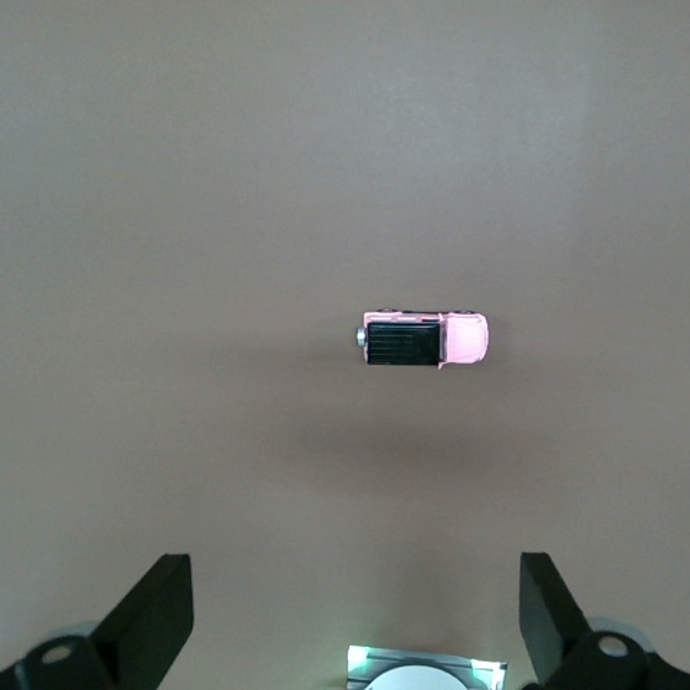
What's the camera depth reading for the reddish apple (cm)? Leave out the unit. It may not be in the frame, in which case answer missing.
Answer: missing
Measure the gap from the fingertips to the jeep. (in cm) Leave out the unit. It may not be in the frame, in which case answer missing.
Answer: 38.8
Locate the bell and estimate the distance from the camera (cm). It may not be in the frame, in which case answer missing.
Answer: missing
